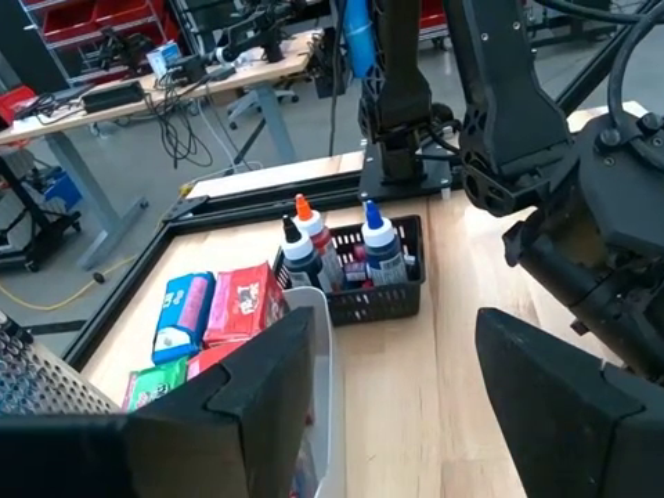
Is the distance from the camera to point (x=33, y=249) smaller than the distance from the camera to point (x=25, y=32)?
Yep

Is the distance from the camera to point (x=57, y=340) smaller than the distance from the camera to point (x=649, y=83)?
Yep

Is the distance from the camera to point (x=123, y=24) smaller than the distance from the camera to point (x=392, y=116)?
Nope

